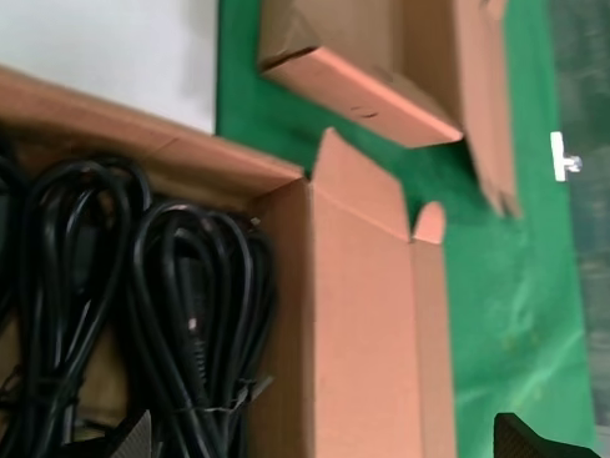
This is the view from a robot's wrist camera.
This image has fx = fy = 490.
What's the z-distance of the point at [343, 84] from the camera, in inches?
12.6in
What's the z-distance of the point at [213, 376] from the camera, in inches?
9.4in
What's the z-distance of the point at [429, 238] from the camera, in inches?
16.8in
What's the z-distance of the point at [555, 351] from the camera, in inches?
22.4in
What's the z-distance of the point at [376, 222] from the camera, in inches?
13.9in
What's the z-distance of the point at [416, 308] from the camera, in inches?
15.4in
